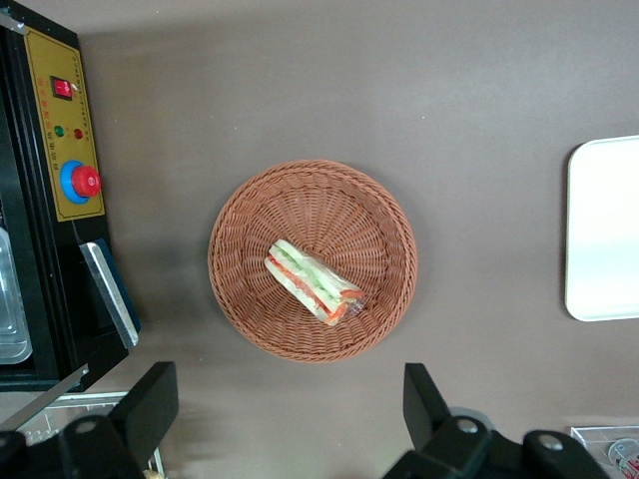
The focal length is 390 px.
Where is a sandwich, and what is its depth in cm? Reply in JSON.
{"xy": [313, 283], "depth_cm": 50.1}
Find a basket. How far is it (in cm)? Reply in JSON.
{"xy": [240, 299], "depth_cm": 58.3}
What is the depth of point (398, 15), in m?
0.516
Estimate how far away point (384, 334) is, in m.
0.555
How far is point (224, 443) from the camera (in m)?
0.678
